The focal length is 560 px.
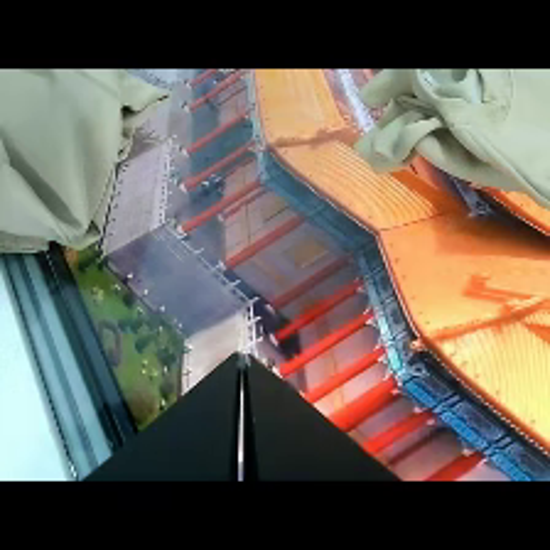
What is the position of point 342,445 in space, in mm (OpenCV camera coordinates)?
(28, 38, 152)

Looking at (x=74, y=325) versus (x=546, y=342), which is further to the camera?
(x=74, y=325)

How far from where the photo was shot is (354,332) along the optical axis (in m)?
0.505

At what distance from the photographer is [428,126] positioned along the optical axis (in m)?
0.515

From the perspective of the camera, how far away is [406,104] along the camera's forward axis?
57.8 centimetres

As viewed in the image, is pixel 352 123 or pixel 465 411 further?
pixel 352 123

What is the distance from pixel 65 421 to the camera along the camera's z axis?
1.813ft

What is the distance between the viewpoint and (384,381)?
47.3cm

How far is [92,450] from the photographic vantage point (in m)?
0.525

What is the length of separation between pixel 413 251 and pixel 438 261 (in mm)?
25

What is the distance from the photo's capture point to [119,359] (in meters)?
0.569

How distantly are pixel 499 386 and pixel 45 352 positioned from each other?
443 mm

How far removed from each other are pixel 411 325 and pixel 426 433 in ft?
0.310

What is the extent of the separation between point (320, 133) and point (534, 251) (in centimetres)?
27.1

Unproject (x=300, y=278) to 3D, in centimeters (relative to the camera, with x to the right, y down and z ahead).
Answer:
(6.1, -2.6, 55.2)

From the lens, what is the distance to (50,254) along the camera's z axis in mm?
681

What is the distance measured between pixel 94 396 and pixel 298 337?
0.686 feet

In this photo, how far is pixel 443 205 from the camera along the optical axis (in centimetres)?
54.5

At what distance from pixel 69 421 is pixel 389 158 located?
407 millimetres

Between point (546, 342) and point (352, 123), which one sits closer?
point (546, 342)

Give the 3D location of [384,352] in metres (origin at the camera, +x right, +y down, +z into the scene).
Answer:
(0.125, 0.041, 0.486)
